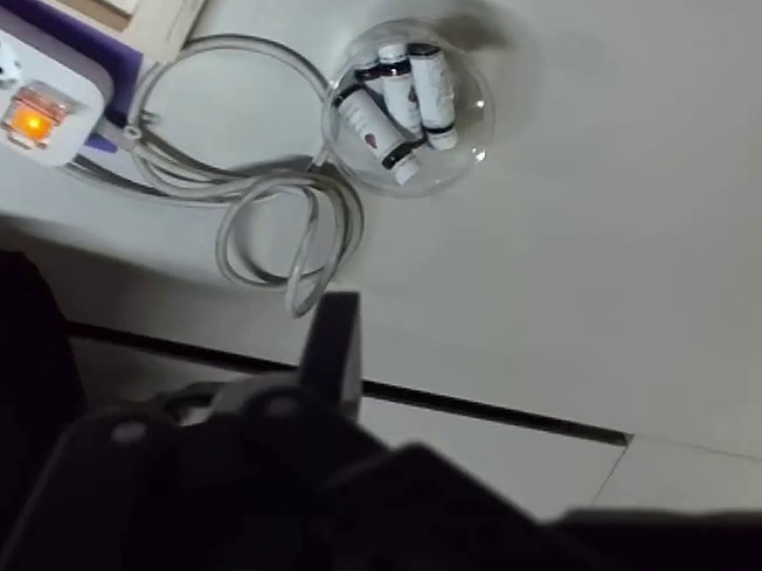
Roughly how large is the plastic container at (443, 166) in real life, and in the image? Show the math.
Physical size ≈ 12.7 cm
Opposite edges: (332, 85), (490, 137)
Apparent size = √((490 − 332)² + (137 − 85)²) = 166 px
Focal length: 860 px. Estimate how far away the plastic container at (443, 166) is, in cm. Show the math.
Depth = focal length × physical size ÷ apparent size = 860 × 12.7 ÷ 166 = 65.8 cm
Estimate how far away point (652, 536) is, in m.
0.094
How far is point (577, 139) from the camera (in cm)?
68.5
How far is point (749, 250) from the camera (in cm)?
76.3
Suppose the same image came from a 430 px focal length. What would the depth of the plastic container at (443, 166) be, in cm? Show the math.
Depth = focal length × physical size ÷ apparent size = 430 × 12.7 ÷ 166 = 32.9 cm
